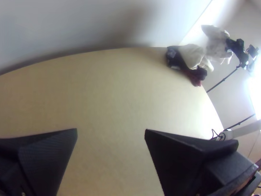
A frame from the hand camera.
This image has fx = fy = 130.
**Would you say the spot at (26,67) or the spot at (63,181) is farther from the camera?**
spot at (26,67)

**Would you say the spot at (189,17) or the spot at (110,118) is farther from the camera?**
spot at (189,17)

**Would you say the spot at (88,177) or the spot at (147,99) is farther from the camera?**
spot at (147,99)

**Taking depth into account, what's the distance between the spot at (88,177) and the spot at (26,67)? Measure in centimeters.**
46.7

